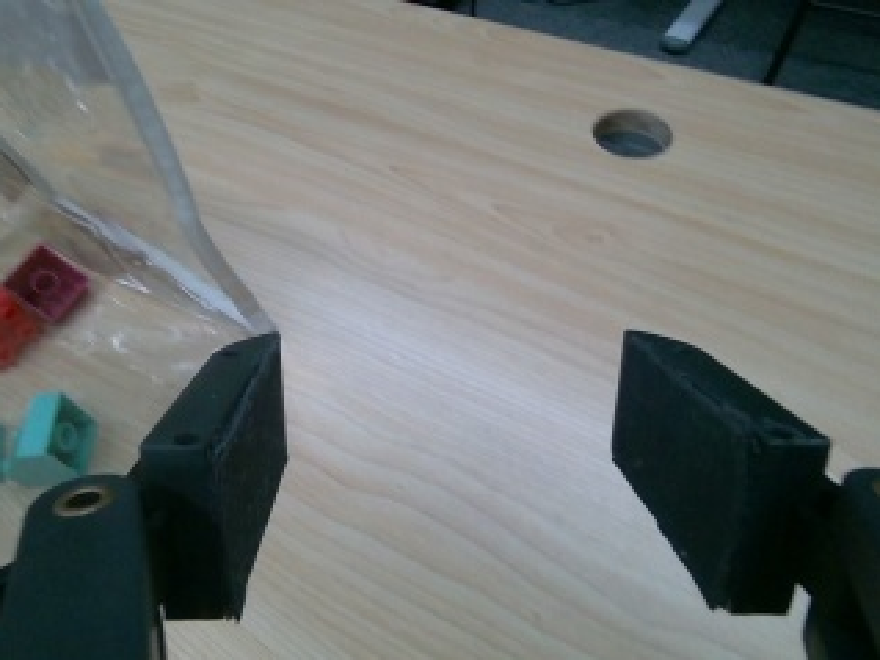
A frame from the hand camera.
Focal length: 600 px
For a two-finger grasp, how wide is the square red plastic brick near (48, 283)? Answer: approx. 0.036 meters
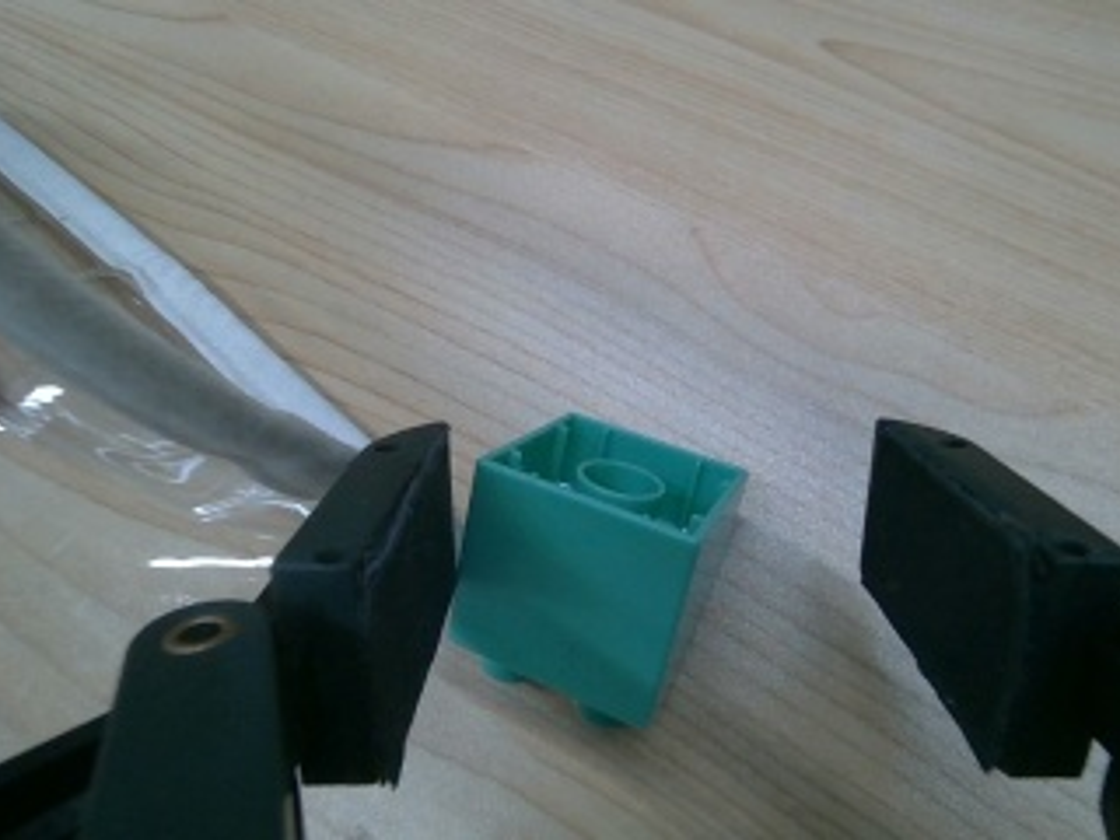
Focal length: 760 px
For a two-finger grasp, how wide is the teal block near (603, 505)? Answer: approx. 0.027 meters
